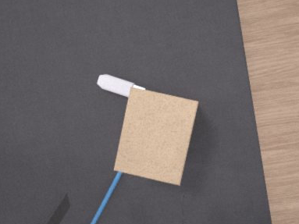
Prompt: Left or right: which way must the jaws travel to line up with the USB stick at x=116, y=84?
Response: My answer: left.

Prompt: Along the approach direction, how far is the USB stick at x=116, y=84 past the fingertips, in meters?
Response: Looks like 0.120 m.

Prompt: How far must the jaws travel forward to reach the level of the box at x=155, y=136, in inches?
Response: 1.5 in forward.

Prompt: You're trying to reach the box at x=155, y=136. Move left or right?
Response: My answer: right.

